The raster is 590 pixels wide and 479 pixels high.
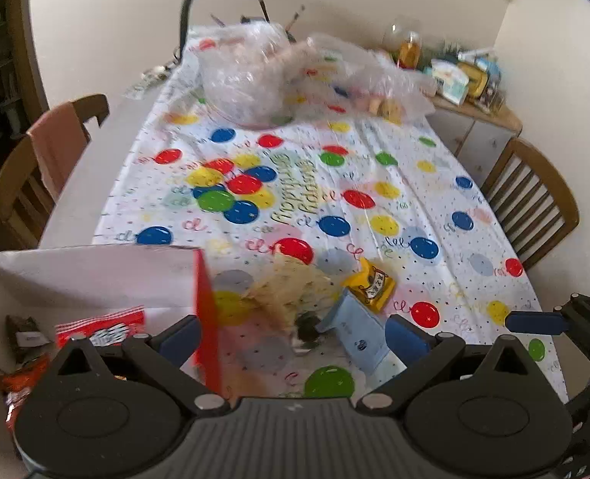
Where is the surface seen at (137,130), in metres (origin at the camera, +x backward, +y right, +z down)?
(-0.477, -0.311, -0.218)

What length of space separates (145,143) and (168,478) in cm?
52.1

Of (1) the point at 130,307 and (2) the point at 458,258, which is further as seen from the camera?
(2) the point at 458,258

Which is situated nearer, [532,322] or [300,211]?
[532,322]

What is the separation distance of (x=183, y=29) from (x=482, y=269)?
0.894 m

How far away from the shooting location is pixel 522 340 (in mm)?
305

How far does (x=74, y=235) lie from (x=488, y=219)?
2.272 feet

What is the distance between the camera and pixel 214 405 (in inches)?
2.20

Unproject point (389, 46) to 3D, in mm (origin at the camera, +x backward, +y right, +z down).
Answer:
(-773, 319, -660)

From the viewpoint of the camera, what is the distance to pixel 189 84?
0.604m

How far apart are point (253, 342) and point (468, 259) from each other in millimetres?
339

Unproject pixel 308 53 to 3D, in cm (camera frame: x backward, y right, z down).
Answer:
(-43.9, 2.5, -33.6)

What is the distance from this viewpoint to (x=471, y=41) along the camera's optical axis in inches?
31.56

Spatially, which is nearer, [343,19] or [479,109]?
[343,19]

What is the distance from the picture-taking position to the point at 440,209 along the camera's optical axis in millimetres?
446

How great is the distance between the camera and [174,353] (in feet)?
0.333

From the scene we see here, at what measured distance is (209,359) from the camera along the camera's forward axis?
0.205 metres

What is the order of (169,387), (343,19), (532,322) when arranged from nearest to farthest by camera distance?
(169,387) → (532,322) → (343,19)

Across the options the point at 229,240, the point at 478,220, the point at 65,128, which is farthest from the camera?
the point at 65,128

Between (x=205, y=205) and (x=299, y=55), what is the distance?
313 mm

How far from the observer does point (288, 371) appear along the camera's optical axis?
0.260 metres

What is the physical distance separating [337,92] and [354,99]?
0.057 metres

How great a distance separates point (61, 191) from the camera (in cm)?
55.2
